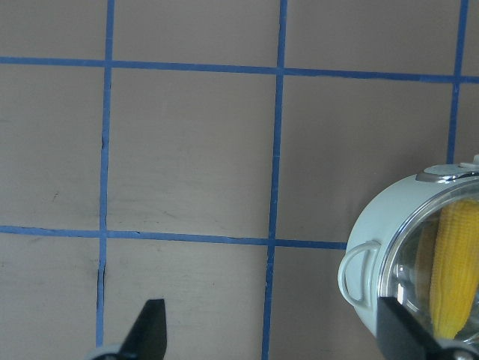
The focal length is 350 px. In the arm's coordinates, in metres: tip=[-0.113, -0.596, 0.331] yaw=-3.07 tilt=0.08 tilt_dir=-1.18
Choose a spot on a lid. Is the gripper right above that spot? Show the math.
Lid: pixel (429, 273)
Going straight down, the gripper lands at: (256, 214)
Gap right in the image ≈ 0.223 m
Gap up in the image ≈ -0.072 m
Image right, in the arm's axes = (cos(yaw), sin(yaw)) = (cos(-3.07), sin(-3.07)) = (-0.997, -0.072)
Image up, in the arm's axes = (-sin(yaw), cos(yaw)) = (0.072, -0.997)
Move = gap right × image right + gap up × image up = 0.223 × (-0.997, -0.072) + (-0.072) × (0.072, -0.997) = (-0.228, 0.056) m
Goal = tip + move = (-0.113, -0.596) + (-0.228, 0.056) = (-0.341, -0.540) m
Distance to move = √((-0.228)² + 0.056²) = 0.235 m
Lined up (within 0.02 m)? 0.235 ≥ 0.02, so no
